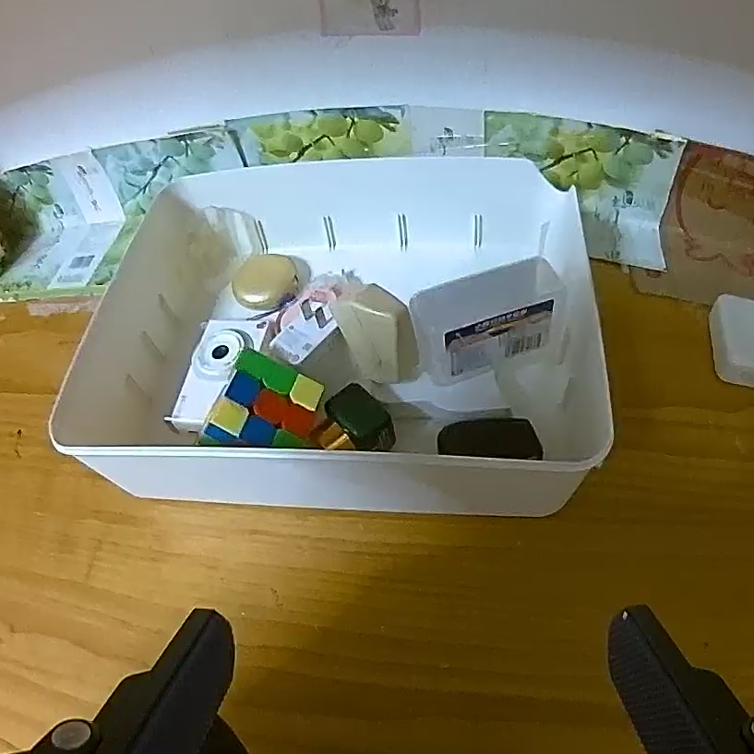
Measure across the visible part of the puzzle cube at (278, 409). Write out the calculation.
True span ≈ 5.5 cm
Edge pixels: (221, 395), (316, 419)
Span in pixels = √((316 − 221)² + (419 − 395)²) = 98 px
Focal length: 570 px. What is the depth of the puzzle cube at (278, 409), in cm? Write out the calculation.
Depth = focal length × true span / span in pixels = 570 × 5.5 / 98 = 32.0 cm
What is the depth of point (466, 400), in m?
0.338
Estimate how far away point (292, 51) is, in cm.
32.8
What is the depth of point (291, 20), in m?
0.305
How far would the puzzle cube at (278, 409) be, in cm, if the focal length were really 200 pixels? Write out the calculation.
Depth = focal length × true span / span in pixels = 200 × 5.5 / 98 = 11.2 cm
